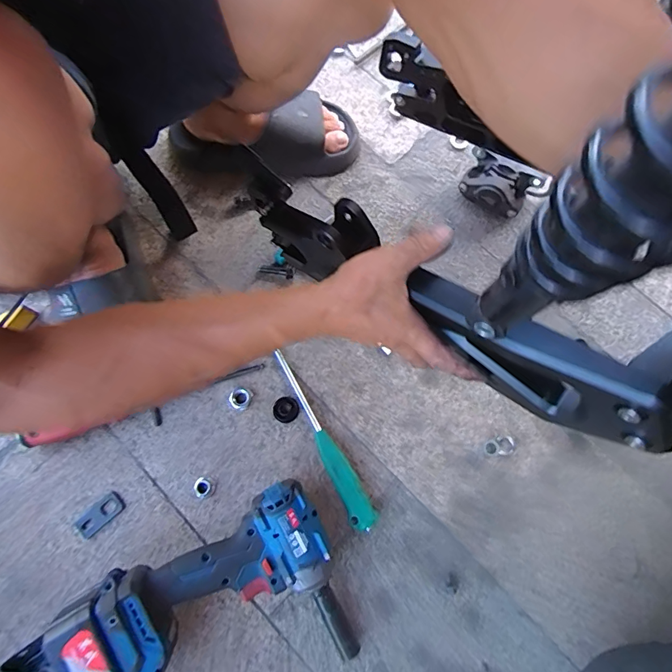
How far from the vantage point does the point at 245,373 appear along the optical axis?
1.776ft

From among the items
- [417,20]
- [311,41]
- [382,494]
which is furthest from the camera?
[382,494]

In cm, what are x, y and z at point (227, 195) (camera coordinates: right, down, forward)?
(-14.9, -19.3, 60.0)

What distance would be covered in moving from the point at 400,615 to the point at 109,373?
1.292 ft

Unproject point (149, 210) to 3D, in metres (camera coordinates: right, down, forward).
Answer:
(-0.256, -0.173, 0.601)

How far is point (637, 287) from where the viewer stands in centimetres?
58.4

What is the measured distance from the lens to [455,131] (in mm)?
497

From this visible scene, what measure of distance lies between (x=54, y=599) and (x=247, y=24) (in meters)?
0.57

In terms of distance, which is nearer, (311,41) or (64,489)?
(311,41)

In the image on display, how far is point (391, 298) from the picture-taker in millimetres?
329

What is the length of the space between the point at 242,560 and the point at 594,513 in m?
0.39

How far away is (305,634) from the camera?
0.46 meters

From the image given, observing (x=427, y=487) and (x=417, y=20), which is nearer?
(x=417, y=20)

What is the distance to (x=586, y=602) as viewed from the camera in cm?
47.2

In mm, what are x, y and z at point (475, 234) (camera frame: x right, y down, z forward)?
(193, -141, 603)

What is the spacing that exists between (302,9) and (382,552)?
0.49 meters

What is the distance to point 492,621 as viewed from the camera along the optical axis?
1.538 ft

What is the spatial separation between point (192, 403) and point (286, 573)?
22.2cm

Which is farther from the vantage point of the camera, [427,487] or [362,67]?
[362,67]

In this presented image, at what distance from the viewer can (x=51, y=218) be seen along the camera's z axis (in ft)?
0.67

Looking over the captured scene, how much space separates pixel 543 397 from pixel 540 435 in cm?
21.1

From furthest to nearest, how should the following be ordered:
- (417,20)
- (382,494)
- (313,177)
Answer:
1. (313,177)
2. (382,494)
3. (417,20)

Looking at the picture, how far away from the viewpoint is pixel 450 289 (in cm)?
32.7
